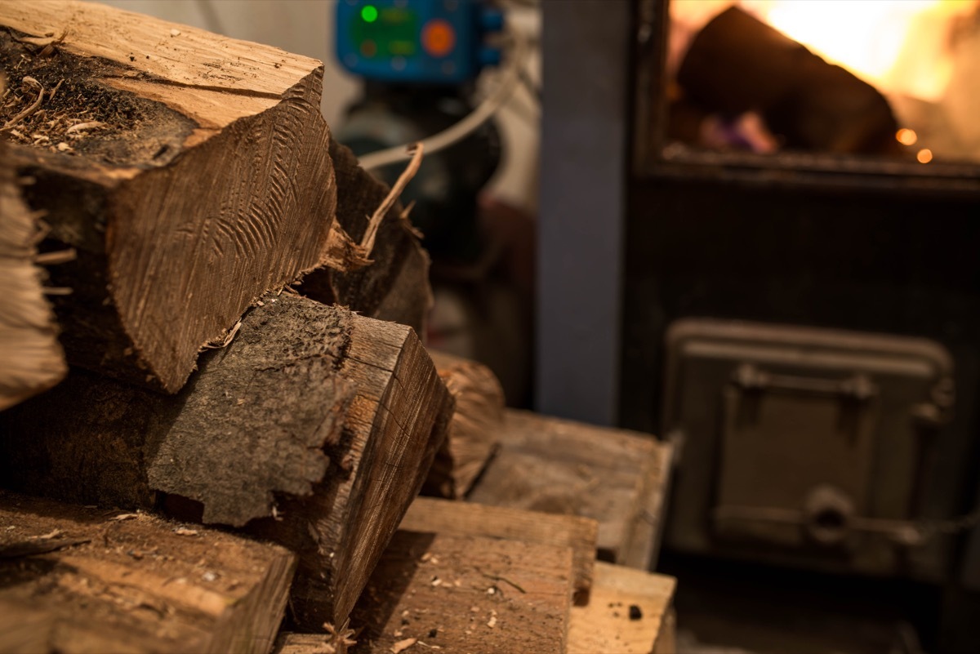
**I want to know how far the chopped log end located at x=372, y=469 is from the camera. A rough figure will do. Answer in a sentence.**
The chopped log end located at x=372, y=469 appears at a camera distance of 65 cm.

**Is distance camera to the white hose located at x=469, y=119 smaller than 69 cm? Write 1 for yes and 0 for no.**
0

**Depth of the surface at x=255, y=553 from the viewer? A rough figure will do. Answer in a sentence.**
Measured from the camera, the surface at x=255, y=553 is 62 cm away.

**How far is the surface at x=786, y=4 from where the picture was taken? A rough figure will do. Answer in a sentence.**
The camera sees the surface at x=786, y=4 at a depth of 98 cm.

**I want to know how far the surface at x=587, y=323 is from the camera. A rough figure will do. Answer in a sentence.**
The distance between the lens and the surface at x=587, y=323 is 104 cm.

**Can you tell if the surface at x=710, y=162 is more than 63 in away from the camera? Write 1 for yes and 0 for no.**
0

